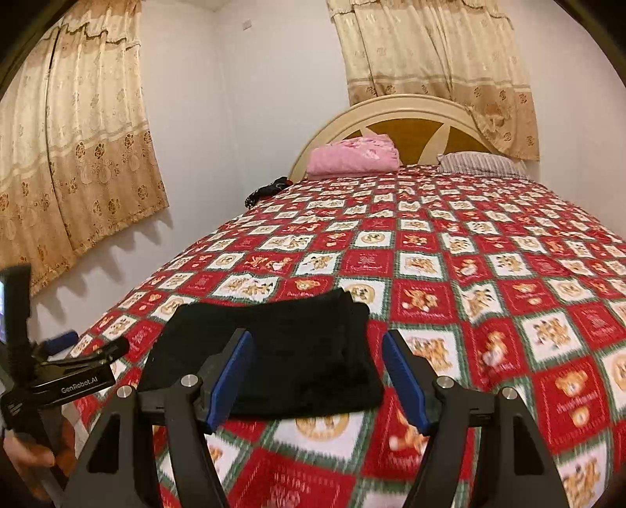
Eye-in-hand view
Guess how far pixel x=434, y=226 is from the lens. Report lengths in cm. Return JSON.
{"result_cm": 51.9}
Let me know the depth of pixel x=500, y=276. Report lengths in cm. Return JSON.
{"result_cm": 30.5}
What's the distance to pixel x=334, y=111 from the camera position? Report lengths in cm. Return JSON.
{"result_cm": 155.0}
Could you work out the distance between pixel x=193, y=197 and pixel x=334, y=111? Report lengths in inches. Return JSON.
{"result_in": 48.8}
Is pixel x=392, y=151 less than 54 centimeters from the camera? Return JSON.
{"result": false}
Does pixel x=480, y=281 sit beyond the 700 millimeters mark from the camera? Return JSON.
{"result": false}
